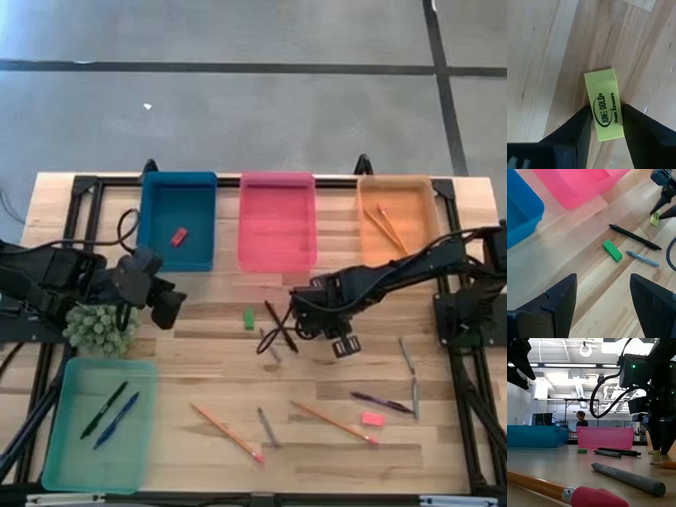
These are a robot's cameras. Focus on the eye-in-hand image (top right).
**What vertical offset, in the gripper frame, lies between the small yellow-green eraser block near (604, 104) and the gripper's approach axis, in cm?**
up: 1.4 cm

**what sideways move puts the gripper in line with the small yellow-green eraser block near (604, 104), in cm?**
left: 0.4 cm

